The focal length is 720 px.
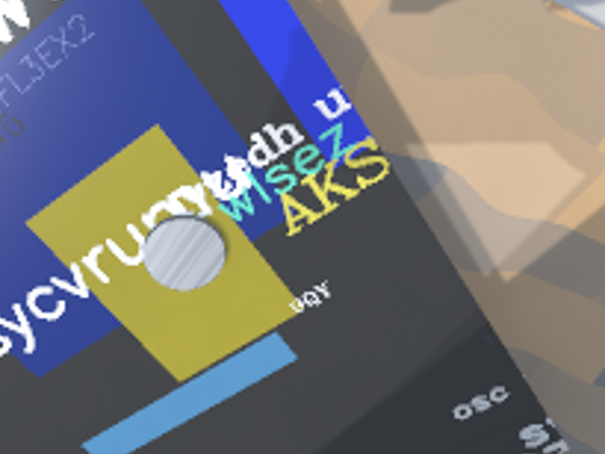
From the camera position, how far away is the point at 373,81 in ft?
0.544

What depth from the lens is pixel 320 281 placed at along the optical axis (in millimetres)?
173

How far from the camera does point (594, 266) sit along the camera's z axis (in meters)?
0.197

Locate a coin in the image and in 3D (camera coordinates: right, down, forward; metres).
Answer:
(184, 252), at (-0.027, 0.006, 0.162)

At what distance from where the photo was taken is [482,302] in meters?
0.197

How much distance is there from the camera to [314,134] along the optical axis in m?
0.157
